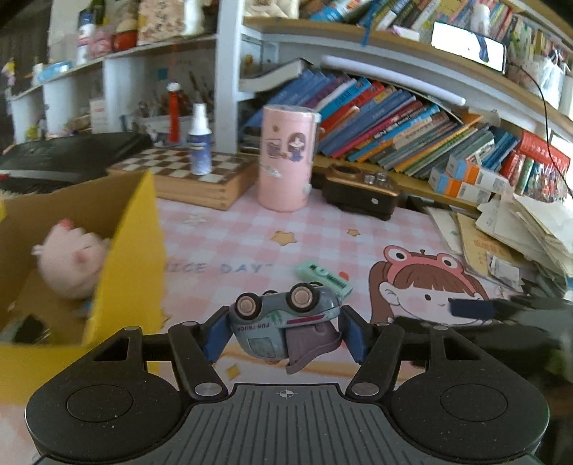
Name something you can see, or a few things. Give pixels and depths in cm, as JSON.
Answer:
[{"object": "upturned grey-blue toy car", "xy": [282, 322], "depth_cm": 12.3}]

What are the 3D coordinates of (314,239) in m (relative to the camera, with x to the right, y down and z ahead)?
(0.037, -0.010, 0.376)

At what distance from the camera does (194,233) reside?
1.181 ft

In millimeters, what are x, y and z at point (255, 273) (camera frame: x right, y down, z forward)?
(-38, 31, 310)

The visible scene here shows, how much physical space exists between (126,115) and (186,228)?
55.8 centimetres

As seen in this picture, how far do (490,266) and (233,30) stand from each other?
0.611 meters

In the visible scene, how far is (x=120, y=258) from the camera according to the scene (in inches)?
5.96

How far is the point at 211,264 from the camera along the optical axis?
314mm

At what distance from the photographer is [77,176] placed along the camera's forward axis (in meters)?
0.423

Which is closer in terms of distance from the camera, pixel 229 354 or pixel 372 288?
pixel 229 354

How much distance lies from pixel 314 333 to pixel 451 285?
0.292 m

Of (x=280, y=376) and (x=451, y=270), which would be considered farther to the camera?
(x=451, y=270)

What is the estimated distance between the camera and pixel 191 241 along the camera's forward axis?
0.344m

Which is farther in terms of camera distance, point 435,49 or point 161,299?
point 435,49

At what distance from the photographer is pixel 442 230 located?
43.0cm

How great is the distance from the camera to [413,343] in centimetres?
8.4

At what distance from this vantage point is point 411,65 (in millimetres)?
461

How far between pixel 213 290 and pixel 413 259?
275 mm
